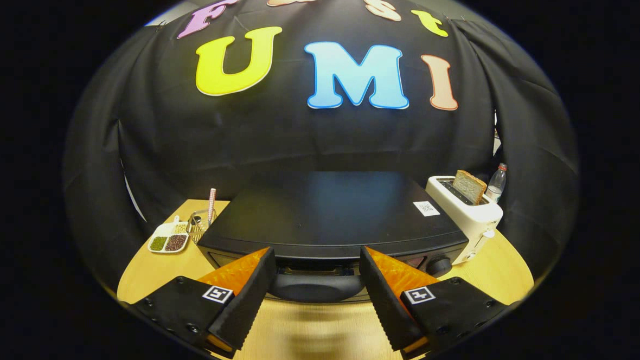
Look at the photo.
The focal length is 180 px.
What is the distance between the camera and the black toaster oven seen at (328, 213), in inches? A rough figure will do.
The black toaster oven seen at (328, 213) sits about 8 inches away.
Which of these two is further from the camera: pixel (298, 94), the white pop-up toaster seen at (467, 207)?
Pixel (298, 94) lies farther out.
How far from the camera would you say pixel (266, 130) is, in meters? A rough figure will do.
That's 0.52 meters.
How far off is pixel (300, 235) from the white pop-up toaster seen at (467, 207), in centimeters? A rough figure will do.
Around 30 centimeters, point to point.
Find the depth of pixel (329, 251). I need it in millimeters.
It's 153 millimeters away.
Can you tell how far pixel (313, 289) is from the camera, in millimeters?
Somewhere near 120 millimeters.
